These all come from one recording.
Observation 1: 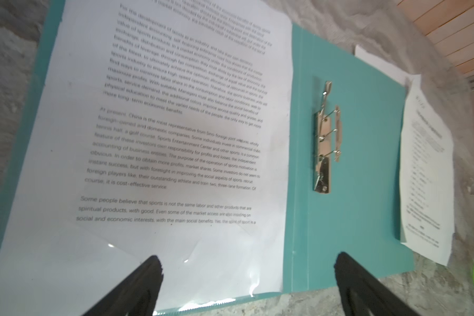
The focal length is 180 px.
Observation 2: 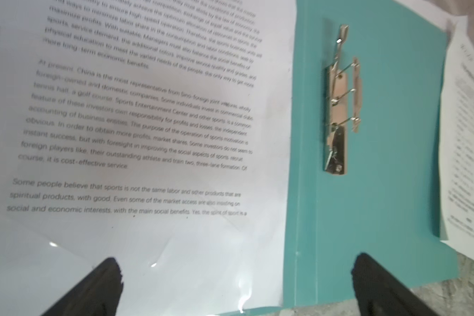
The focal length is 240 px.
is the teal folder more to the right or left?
right
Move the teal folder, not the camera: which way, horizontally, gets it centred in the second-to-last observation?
left
